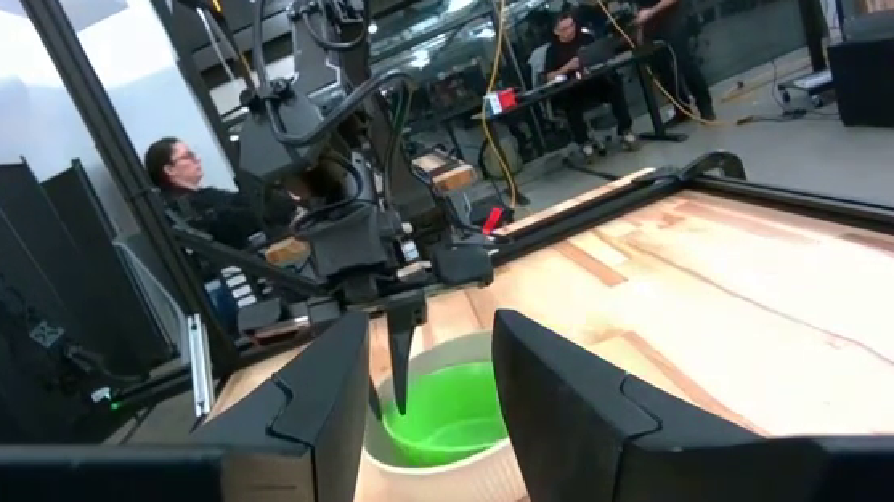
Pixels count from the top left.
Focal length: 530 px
**Question:** How far the fingers are from the off-white bowl seen at (474, 486), in mm? Roughly is fine.
**Answer:** about 209 millimetres

**Question:** Where does the green bowl seen at (448, 429) sit laterally compared with the fingertips, in mm? Roughly is fine.
**Answer:** 33 millimetres right

**Question:** if the hand moves 500 millimetres straight ahead, does it still fall short of the green bowl seen at (448, 429)
(Y/N)
**Answer:** N

